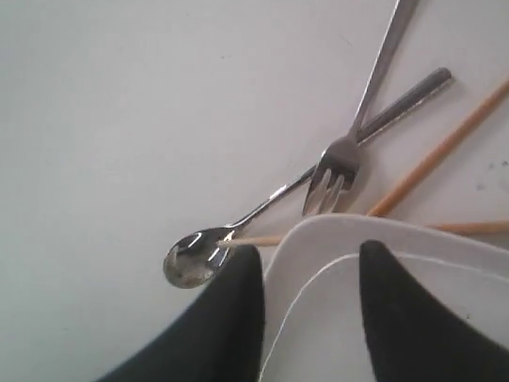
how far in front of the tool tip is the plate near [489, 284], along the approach The plate near [489, 284] is 12.1 cm ahead.
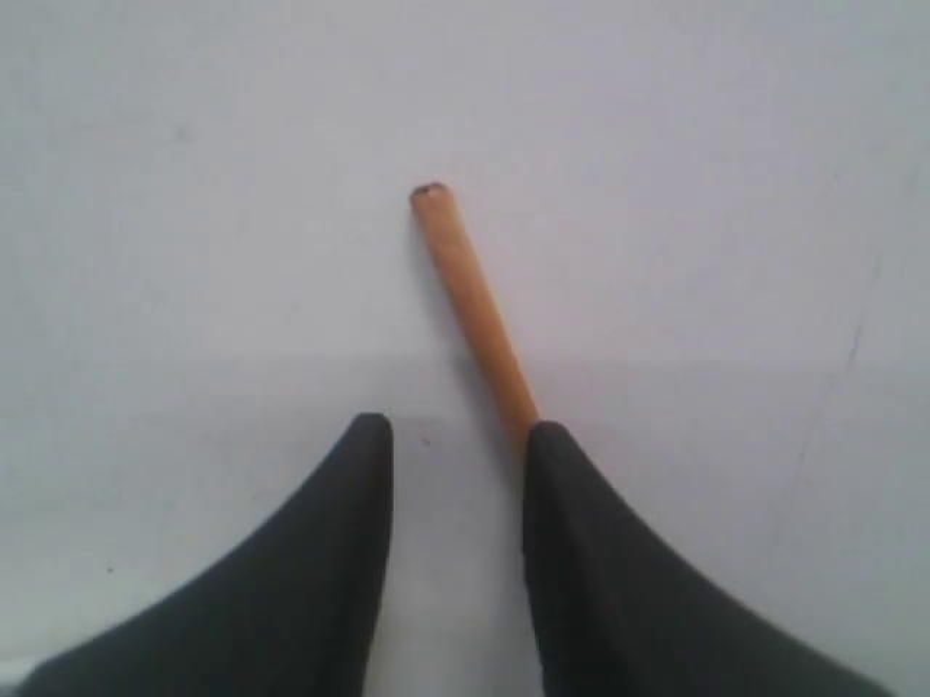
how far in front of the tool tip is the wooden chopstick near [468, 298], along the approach The wooden chopstick near [468, 298] is 1.9 cm ahead.
